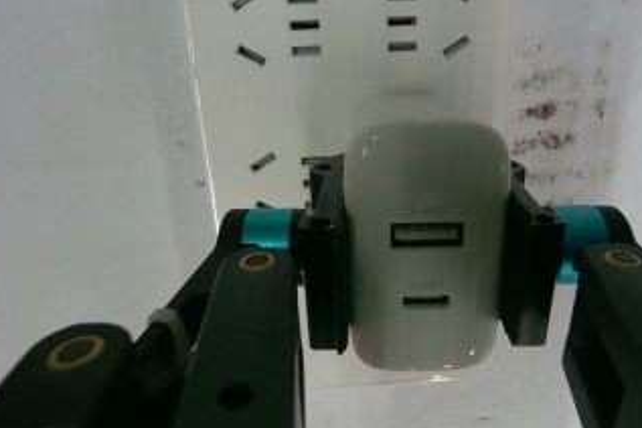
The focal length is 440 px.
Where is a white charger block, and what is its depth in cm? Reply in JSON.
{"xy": [428, 167], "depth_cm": 8.5}
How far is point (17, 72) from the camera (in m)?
0.137
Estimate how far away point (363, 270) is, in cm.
9.0
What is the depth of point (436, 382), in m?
0.178
